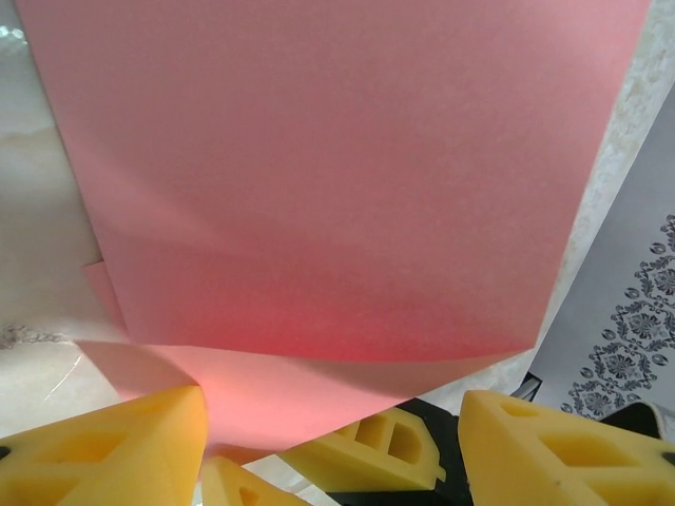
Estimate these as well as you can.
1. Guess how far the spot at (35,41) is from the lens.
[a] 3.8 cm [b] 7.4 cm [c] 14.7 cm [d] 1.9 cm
b
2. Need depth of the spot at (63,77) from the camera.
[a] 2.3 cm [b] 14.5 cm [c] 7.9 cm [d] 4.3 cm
c
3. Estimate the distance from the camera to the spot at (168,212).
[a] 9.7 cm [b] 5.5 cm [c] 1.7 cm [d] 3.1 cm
a
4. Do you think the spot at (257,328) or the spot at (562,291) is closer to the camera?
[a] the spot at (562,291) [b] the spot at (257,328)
b
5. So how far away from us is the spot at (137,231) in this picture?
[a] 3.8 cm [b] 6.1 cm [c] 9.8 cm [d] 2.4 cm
c
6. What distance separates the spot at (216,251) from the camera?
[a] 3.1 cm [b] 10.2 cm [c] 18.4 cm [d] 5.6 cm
b
